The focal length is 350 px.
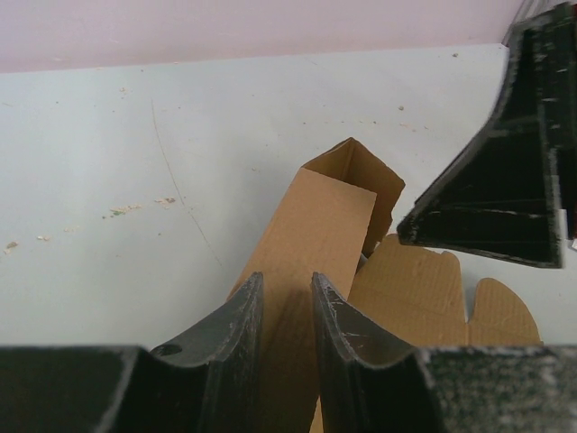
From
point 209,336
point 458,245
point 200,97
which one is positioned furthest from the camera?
point 200,97

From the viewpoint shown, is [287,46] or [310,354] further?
[287,46]

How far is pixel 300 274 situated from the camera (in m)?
0.162

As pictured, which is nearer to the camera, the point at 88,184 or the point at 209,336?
the point at 209,336

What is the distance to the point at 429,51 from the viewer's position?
24.53 inches

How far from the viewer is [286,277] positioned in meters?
0.160

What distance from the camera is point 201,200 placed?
313 millimetres

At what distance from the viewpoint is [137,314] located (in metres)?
0.235

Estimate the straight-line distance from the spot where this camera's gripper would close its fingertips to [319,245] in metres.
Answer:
0.029

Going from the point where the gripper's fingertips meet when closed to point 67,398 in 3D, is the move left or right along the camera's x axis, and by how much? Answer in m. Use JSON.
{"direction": "left", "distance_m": 0.018}

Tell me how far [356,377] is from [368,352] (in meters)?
0.016

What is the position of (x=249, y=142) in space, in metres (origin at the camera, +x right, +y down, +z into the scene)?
(-0.046, -0.084, 0.381)

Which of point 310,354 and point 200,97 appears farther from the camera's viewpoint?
point 200,97

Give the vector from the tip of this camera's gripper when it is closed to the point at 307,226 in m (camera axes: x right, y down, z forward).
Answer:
(0.010, -0.014, 0.032)

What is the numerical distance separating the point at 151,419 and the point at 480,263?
1.047 ft

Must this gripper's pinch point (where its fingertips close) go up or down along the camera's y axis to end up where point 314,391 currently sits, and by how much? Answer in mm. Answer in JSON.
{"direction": "down", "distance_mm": 47}

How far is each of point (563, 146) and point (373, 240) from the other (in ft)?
0.492

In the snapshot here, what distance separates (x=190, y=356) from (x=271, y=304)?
8.8 cm

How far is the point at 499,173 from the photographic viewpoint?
15.7 cm

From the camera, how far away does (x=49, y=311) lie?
0.229 metres

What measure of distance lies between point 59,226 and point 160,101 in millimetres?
204

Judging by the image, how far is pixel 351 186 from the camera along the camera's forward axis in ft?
0.674

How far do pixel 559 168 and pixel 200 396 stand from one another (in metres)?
0.155

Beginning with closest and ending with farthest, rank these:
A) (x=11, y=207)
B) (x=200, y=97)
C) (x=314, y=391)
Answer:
(x=314, y=391) < (x=11, y=207) < (x=200, y=97)

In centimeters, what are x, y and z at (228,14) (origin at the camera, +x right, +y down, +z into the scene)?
(-8.8, -28.5, 48.8)

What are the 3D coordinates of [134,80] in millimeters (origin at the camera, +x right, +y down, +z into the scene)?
(-198, -175, 442)

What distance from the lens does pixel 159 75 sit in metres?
0.460
